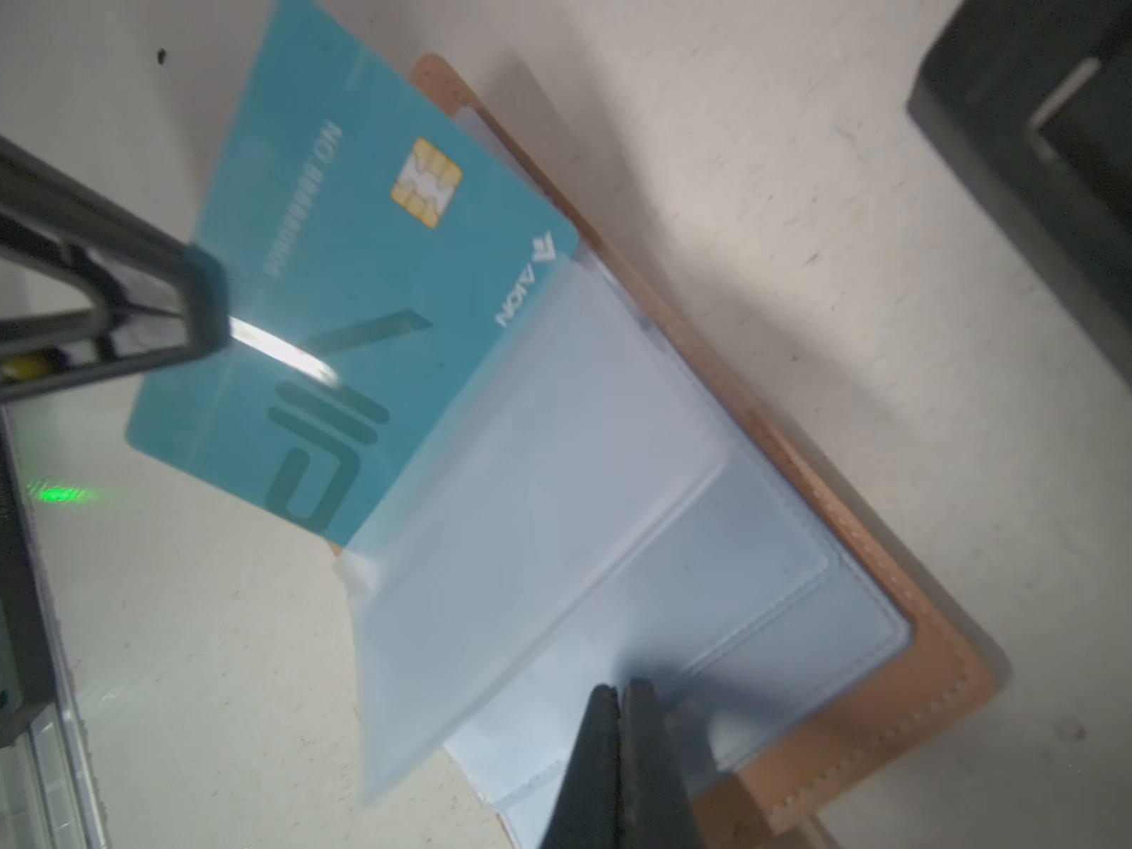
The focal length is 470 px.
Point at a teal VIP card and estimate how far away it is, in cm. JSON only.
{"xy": [390, 252], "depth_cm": 9.6}
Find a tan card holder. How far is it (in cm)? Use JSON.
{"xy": [932, 685], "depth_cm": 8.1}
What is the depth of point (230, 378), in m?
0.102
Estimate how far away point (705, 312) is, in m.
0.097
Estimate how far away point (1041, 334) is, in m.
0.076
